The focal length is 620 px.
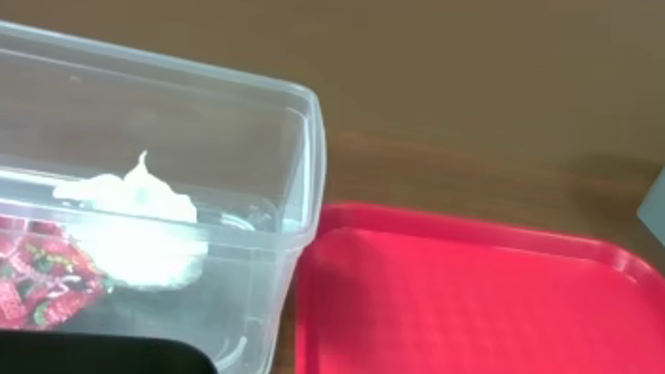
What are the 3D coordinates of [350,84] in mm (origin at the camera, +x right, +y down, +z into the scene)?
(20, -100, 608)

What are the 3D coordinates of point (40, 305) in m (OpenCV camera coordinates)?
(-0.119, 0.049, 0.273)

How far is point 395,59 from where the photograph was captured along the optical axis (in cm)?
59.7

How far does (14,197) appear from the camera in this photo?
0.412 m

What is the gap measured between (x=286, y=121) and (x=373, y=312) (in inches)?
5.32

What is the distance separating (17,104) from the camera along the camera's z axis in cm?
40.9

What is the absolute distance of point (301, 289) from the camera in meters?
0.385

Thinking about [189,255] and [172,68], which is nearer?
[189,255]

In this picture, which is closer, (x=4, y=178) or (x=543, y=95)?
(x=4, y=178)

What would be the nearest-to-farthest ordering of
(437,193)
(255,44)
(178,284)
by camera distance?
(178,284) → (437,193) → (255,44)

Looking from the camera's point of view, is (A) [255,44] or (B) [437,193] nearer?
(B) [437,193]

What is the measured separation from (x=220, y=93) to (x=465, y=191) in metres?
0.257

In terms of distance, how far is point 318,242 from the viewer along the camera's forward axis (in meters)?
0.440

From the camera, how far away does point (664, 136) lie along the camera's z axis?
64.9 centimetres

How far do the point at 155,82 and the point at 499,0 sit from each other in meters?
0.335

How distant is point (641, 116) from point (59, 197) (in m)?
0.565

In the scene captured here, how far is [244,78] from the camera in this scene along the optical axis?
401 millimetres

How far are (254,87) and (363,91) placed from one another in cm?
22.9

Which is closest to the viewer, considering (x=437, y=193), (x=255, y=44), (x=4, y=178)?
(x=4, y=178)

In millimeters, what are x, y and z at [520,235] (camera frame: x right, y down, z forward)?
(154, 39, 485)

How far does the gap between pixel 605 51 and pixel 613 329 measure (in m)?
0.315

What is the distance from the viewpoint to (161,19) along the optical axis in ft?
1.889

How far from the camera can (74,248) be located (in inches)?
10.10
